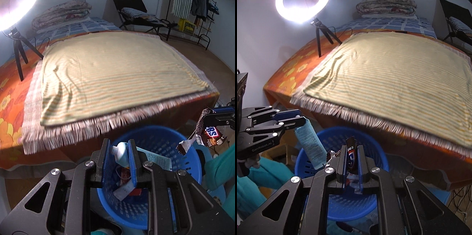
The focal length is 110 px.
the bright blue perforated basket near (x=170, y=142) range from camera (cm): 28
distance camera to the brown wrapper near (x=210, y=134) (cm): 12
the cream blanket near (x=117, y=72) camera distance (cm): 27
